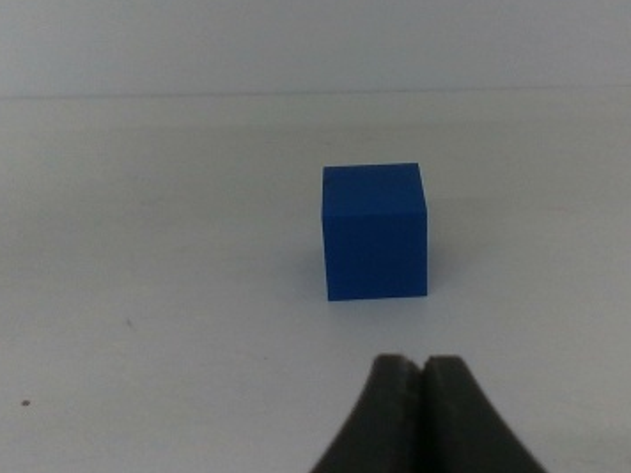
(1) What is the depth value of the blue cube? Answer in a sentence.
Solution: In this image, the depth of the blue cube is roughly 38.4cm.
(2) What's the actual width across the blue cube? Answer in a sentence.
Solution: To fit around the blue cube, the fingers should spread 4.9cm.
